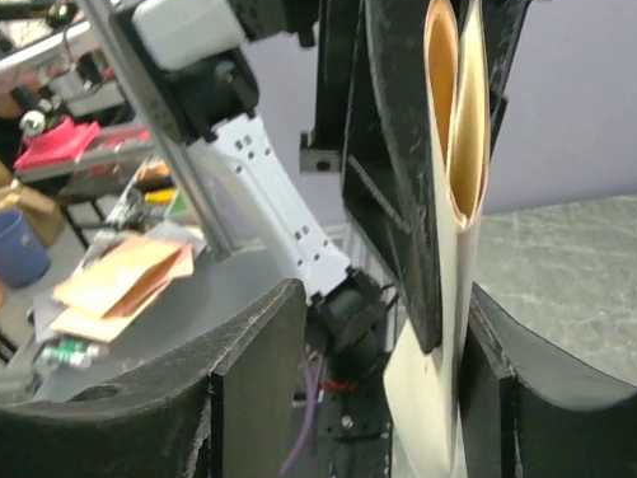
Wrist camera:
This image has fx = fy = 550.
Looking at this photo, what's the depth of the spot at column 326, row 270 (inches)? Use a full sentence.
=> The camera's distance to the spot at column 326, row 270 comes out to 22.6 in.
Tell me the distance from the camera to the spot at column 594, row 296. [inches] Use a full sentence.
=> By my estimate, the spot at column 594, row 296 is 25.6 in from the camera.
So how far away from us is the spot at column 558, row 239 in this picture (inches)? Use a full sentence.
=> The z-distance from the camera to the spot at column 558, row 239 is 29.4 in.
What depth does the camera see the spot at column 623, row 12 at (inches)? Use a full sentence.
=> The camera is separated from the spot at column 623, row 12 by 25.1 in.
